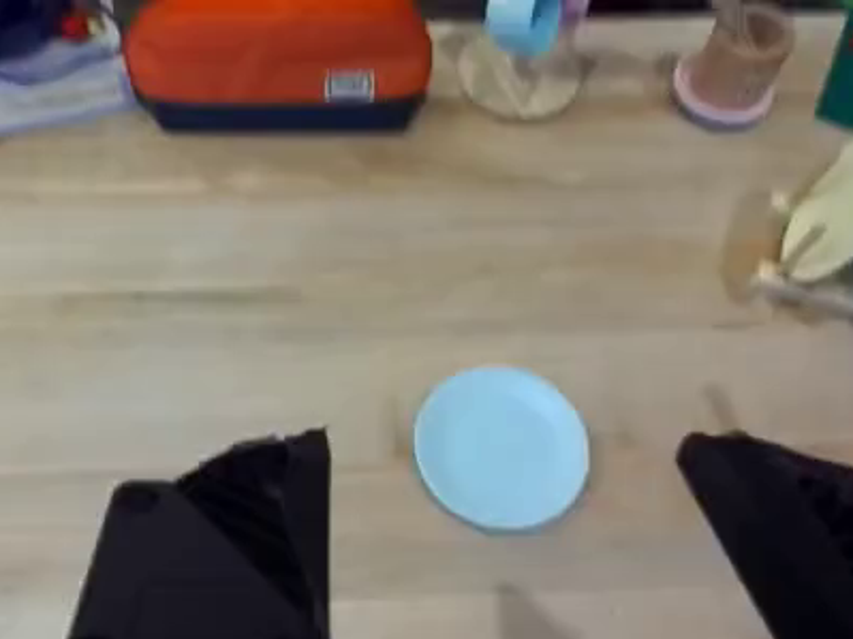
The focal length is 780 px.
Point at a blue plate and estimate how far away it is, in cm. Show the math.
Pixel: (499, 437)
Endpoints: (415, 449), (586, 449)
Span in pixels = 586 - 415 = 171 px
Actual span ≈ 11.2 cm
Depth = focal length · actual span / span in pixels = 780 · 11.2 / 171 = 51.1 cm
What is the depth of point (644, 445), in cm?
52.1
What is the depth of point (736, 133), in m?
0.63
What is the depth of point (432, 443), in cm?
51.5
